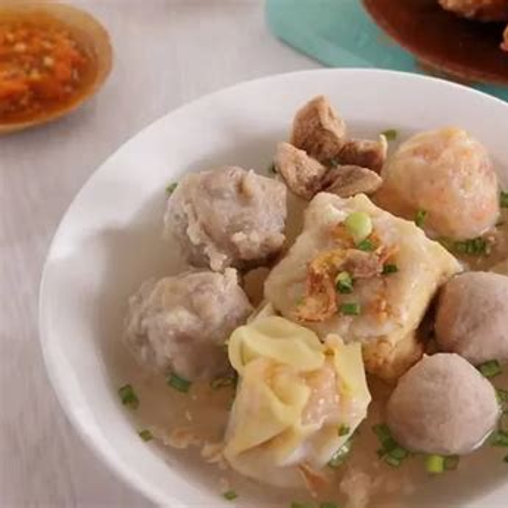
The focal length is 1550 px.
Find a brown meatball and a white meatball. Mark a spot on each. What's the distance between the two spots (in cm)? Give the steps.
Brown meatball: pixel (442, 407), depth ~ 42.9 cm
White meatball: pixel (186, 323), depth ~ 44.3 cm
Gap across the image ~ 7.6 cm
Depth gap = 44.3 - 42.9 = 1.4 cm
Distance = sqrt(gap across the image**2 + depth gap**2) = sqrt(7.6**2 + 1.4**2) = 7.7 cm
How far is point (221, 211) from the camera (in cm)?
46.1
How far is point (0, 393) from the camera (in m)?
0.495
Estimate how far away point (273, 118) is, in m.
0.516
